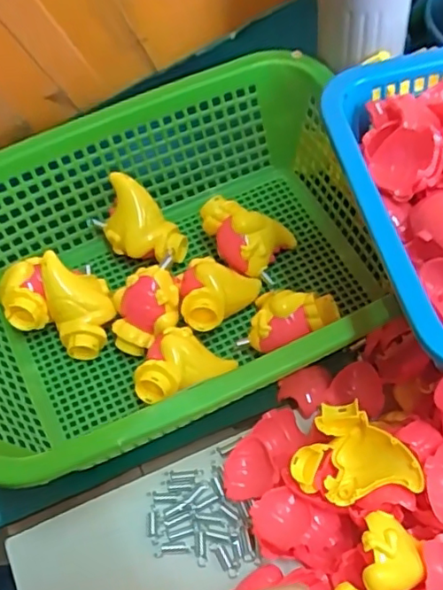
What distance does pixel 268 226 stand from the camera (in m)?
0.487

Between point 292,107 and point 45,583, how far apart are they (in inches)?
16.22

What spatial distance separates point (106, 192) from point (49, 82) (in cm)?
9.2

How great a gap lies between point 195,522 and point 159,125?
0.314 meters

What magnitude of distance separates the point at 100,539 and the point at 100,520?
0.043 ft

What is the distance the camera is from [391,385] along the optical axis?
40.0 centimetres

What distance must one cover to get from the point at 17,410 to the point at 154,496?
4.59 inches

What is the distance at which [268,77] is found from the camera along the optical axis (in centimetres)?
51.5

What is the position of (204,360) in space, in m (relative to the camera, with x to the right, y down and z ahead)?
(-0.011, 0.052, 0.426)

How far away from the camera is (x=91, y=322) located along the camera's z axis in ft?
1.490

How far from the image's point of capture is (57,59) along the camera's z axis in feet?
1.688

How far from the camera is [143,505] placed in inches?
15.45

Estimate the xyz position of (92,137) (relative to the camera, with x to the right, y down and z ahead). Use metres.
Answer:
(-0.095, -0.110, 0.498)

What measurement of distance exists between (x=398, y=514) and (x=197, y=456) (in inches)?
5.99

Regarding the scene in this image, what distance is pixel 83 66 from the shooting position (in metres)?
0.530

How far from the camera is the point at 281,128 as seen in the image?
538mm

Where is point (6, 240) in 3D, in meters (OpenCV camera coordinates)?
(-0.169, -0.034, 0.510)

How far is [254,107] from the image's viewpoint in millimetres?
531
